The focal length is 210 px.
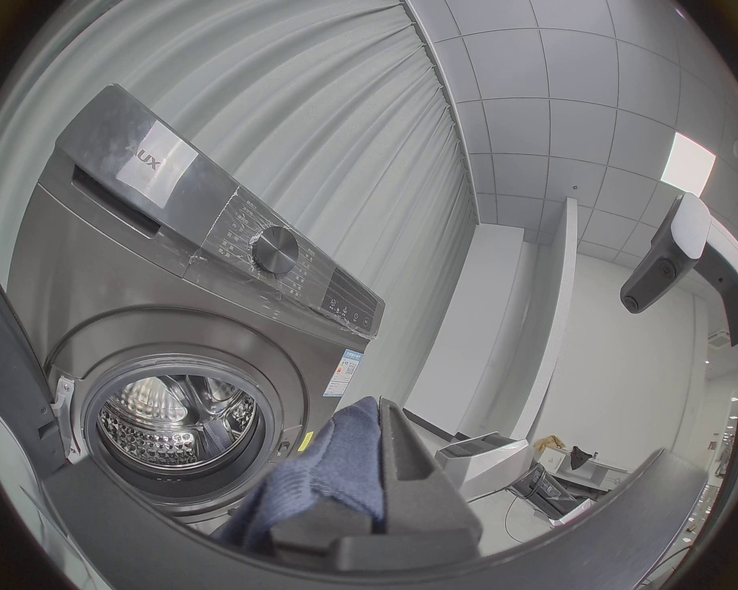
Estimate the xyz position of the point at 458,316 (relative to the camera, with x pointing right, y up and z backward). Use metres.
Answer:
(1.137, -0.275, -2.520)

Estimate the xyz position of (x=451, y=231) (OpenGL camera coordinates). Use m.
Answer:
(0.927, 0.715, -2.174)

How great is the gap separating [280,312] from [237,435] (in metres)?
0.521

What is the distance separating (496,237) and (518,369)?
186.9 centimetres

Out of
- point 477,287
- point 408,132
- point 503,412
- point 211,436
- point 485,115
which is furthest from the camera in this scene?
point 477,287

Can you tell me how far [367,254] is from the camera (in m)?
1.225

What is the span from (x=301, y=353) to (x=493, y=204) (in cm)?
311.1

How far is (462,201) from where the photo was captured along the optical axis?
227.8cm

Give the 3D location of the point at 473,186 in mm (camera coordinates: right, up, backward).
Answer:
(1366, 1418, -2350)

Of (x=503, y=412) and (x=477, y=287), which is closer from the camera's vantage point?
(x=503, y=412)

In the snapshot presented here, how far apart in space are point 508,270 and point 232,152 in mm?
3060

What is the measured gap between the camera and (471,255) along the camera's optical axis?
2.758 metres

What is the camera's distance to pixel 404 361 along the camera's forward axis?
6.554 ft

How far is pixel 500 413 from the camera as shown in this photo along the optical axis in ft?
6.431

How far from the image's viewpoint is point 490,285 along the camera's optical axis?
250.6cm

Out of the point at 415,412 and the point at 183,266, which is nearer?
the point at 183,266

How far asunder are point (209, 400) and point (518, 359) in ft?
9.304

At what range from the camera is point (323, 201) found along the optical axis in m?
0.907

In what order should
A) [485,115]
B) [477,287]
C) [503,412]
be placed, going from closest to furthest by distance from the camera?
[485,115] → [503,412] → [477,287]

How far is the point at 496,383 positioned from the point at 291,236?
270.9 cm

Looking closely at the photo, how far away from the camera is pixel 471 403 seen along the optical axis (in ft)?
7.029

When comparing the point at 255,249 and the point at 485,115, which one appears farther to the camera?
the point at 485,115

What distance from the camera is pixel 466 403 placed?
6.895 ft
